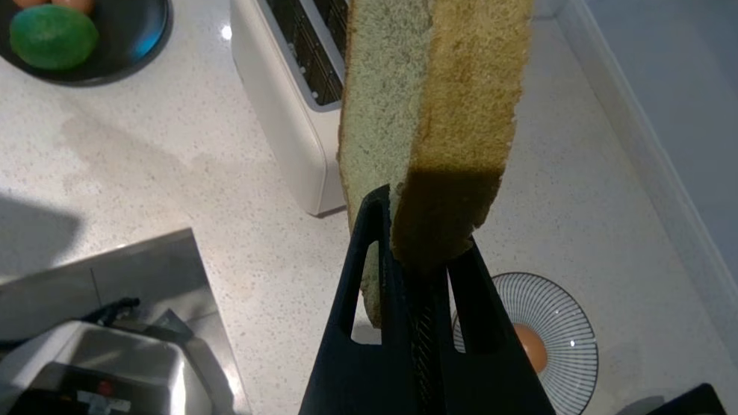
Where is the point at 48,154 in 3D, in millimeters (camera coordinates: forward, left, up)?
(526, 354, 58)

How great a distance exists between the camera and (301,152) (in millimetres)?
444

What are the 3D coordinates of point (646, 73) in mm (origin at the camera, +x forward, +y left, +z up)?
(653, -370, 178)

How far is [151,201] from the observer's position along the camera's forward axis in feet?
1.755

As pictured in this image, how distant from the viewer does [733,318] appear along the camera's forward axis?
0.618 m

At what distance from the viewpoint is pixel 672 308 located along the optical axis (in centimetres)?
63.7

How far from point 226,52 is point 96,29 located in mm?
144

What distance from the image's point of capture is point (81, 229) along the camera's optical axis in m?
0.510

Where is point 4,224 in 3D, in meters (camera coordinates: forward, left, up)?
(0.494, 0.382, -0.018)

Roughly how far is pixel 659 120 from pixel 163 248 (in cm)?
65.3

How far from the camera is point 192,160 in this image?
0.559 m

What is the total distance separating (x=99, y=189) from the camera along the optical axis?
52.7 centimetres

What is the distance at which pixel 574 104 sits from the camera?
702 mm

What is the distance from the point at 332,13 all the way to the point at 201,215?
0.852ft

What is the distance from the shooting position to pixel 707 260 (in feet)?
2.078

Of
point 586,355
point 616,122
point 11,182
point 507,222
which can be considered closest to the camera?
point 11,182

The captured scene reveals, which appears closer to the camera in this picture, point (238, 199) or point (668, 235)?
point (238, 199)

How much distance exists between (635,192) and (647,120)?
9.9 cm

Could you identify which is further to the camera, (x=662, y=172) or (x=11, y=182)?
(x=662, y=172)

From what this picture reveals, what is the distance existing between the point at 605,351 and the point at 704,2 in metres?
0.425

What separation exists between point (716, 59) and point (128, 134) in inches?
27.03

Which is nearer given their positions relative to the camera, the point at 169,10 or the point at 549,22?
the point at 169,10

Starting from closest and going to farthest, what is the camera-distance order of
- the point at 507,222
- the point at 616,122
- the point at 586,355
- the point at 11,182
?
the point at 11,182, the point at 586,355, the point at 507,222, the point at 616,122
